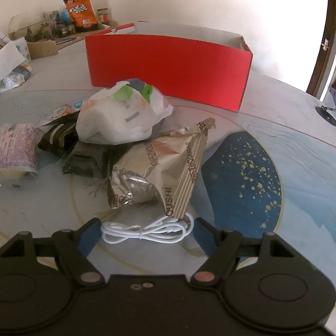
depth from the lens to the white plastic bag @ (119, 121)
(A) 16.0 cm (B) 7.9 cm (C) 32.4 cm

(A) 16.0 cm

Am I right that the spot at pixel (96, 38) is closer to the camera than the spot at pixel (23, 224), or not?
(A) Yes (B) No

(B) No

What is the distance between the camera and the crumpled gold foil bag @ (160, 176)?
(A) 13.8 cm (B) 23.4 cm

(A) 13.8 cm

